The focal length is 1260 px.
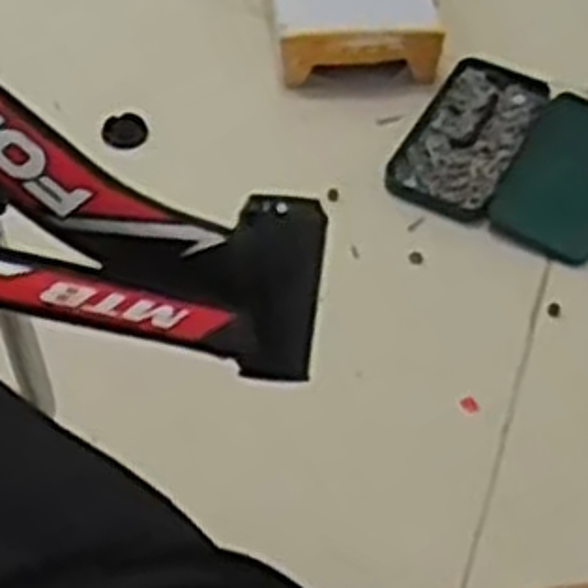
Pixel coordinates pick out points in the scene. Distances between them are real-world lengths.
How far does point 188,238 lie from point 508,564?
1.781 feet

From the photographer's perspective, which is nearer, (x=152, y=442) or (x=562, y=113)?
(x=152, y=442)

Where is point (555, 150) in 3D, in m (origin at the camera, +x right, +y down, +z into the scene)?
(0.297, -0.164, 1.468)

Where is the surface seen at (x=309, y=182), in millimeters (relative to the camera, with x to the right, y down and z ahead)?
(18, -129, 1462)

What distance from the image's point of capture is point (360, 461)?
4.095 ft

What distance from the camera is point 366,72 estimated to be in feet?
5.072

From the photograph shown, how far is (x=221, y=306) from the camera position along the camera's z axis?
82.8 cm

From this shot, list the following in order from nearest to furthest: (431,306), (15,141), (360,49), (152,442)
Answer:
(15,141), (152,442), (431,306), (360,49)

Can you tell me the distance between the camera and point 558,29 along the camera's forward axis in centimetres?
164.6

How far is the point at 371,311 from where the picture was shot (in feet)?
4.371

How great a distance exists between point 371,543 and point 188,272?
0.458m

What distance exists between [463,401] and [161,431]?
0.311 meters

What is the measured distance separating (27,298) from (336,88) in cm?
82.6

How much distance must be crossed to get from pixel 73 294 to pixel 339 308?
56.7 centimetres

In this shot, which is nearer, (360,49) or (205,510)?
(205,510)

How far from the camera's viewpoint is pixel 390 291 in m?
1.355

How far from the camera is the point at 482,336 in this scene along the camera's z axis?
1.330 meters

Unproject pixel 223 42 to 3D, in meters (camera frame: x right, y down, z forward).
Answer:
(-0.090, -0.325, 1.612)

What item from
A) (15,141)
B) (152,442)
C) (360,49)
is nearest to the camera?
(15,141)

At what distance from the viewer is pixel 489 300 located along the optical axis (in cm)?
135.6

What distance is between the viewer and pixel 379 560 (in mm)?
1182

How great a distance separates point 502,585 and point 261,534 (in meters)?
0.222
